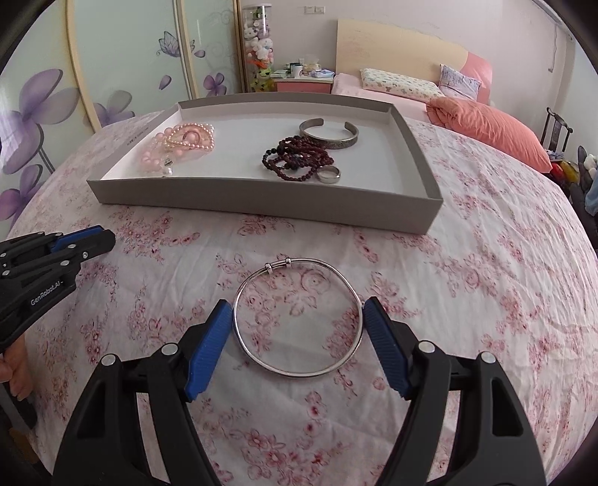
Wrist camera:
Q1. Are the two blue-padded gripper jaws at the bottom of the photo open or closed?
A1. They are open

Q2. Need depth of the spot at (257, 192) from the camera. Answer in cm.
A2. approx. 15 centimetres

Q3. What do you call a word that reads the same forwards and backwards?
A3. A palindrome

Q4. Could you estimate how far the spot at (431, 116) is from the camera? Answer in cm.
A4. approx. 106 centimetres

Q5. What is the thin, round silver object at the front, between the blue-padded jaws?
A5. It is a thin silver bangle.

Q6. Give me the range from the camera to the spot at (276, 316). Answer in cm.
A6. approx. 12 centimetres

Q7. Of the spot at (398, 209) and the spot at (275, 55), which one is farther from the camera?
A7. the spot at (275, 55)

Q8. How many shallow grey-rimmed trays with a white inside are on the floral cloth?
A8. Just one

